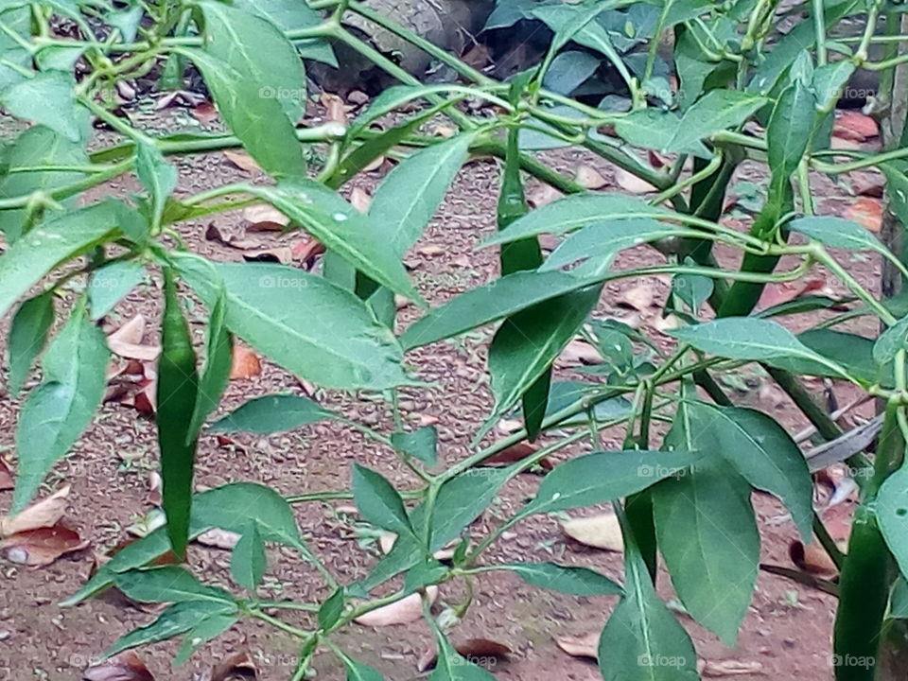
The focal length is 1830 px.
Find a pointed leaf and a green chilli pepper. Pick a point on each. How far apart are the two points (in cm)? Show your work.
Pointed leaf: pixel (60, 402), depth ~ 56.7 cm
Green chilli pepper: pixel (177, 418), depth ~ 60.2 cm
Difference across the image ~ 3.2 cm
Depth difference = 60.2 - 56.7 = 3.5 cm
Straight-line distance = sqrt(difference across the image**2 + depth difference**2) = sqrt(3.2**2 + 3.5**2) = 4.7 cm
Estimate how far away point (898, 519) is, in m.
0.598
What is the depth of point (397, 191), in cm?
70.0
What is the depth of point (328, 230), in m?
0.587
